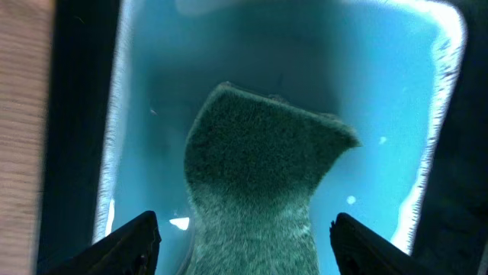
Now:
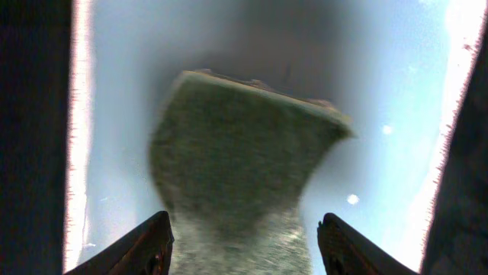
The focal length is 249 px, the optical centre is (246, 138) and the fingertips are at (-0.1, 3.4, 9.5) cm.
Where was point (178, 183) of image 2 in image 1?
[209, 182]
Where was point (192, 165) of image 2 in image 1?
[223, 166]
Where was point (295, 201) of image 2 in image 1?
[307, 199]
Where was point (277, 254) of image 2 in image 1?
[290, 246]
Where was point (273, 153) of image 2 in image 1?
[293, 158]
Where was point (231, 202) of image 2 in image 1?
[254, 198]
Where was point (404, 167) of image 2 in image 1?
[395, 173]
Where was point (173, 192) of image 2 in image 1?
[204, 189]
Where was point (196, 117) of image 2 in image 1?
[229, 124]
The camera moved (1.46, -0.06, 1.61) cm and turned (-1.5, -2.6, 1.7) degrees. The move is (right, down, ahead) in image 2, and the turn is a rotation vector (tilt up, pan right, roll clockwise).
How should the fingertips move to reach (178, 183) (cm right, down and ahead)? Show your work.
In image 1: (209, 182)
Lens distortion: small
Without the rotation = (209, 182) rotated by (1.5, 2.6, -1.7) degrees = (222, 176)
Disparity in x = 222 - 178 = 44 px
Pixels from centre = 222 - 246 = -24 px
Depth = (focal length * move right - pixels from centre * move ahead) / disparity = (249 * 1.46 - (-24) * 1.61) / 44 = (363.54 - (-38.64)) / 44 = 402.18 / 44 = 9.1 cm
Right of the camera = (x - centre x) * depth / focal length = (178 - 246) * 9.1 / 249 = -2.5 cm
Down from the camera = (y - centre y) * depth / focal length = (183 - 138) * 9.1 / 249 = 1.6 cm
From the fingertips = (right, down, depth) - fingertips = (-2.5, 1.6, 9.1) - (-0.1, 3.4, 9.5) = (-2.4, -1.8, -0.4) cm
Between the fingers? maybe
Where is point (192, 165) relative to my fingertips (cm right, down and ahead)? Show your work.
In image 1: (223, 166)
Lens distortion: small
Without the rotation = (223, 166) rotated by (1.5, 2.6, -1.7) degrees = (235, 160)
Disparity in x = 235 - 192 = 43 px
Pixels from centre = 235 - 246 = -11 px
Depth = (focal length * move right - pixels from centre * move ahead) / disparity = (249 * 1.46 - (-11) * 1.61) / 43 = (363.54 - (-17.71)) / 43 = 381.25 / 43 = 8.9 cm
Right of the camera = (x - centre x) * depth / focal length = (192 - 246) * 8.9 / 249 = -1.9 cm
Down from the camera = (y - centre y) * depth / focal length = (165 - 138) * 8.9 / 249 = 1.0 cm
From the fingertips = (right, down, depth) - fingertips = (-1.9, 1.0, 8.9) - (-0.1, 3.4, 9.5) = (-1.8, -2.4, -0.6) cm
Between the fingers? no
